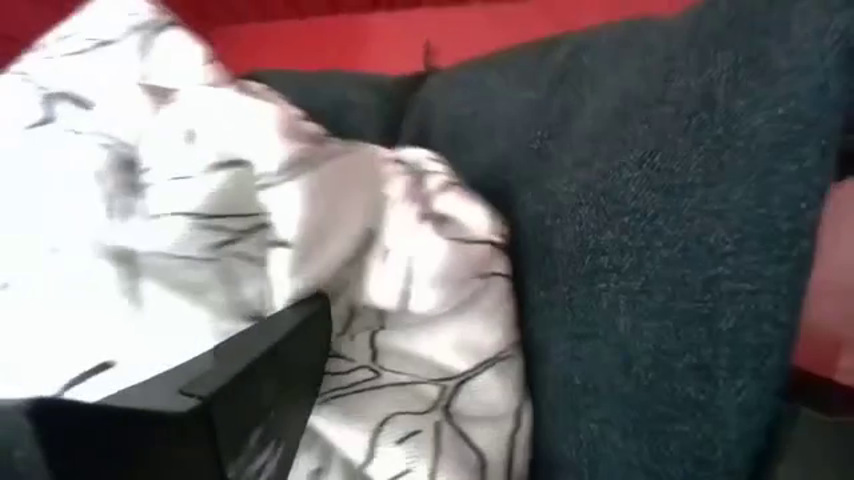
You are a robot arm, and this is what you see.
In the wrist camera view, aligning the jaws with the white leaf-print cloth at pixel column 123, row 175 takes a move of 9.1 cm to the left and 3.3 cm up.
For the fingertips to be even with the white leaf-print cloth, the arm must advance 1.5 cm.
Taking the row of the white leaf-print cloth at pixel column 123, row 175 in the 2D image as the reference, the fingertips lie below it.
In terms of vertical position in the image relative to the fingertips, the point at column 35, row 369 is further down.
